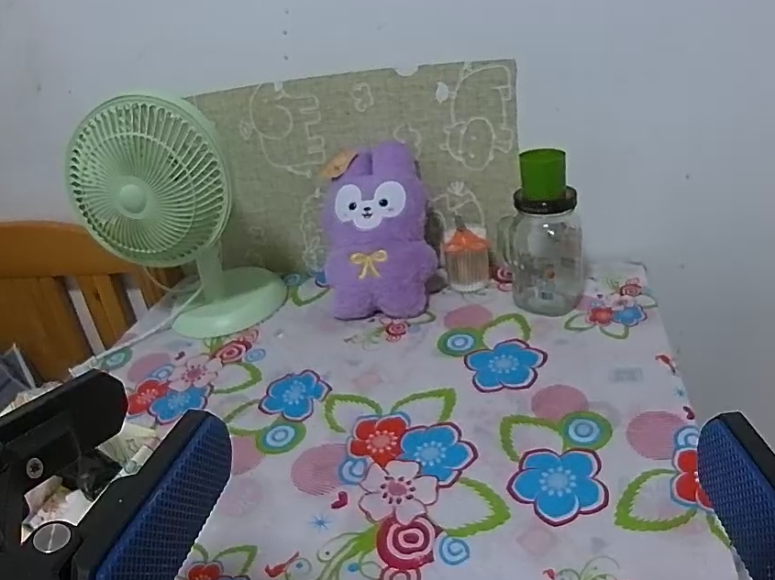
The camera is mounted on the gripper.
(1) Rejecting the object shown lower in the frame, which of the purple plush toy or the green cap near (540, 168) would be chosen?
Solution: The green cap.
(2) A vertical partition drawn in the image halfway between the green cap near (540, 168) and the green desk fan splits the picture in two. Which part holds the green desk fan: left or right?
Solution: Left.
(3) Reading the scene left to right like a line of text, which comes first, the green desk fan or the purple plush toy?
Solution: The green desk fan.
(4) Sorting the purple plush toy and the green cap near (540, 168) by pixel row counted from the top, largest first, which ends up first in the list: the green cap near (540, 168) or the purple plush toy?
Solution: The purple plush toy.
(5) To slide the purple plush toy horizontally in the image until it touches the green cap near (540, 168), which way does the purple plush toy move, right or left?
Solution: Right.
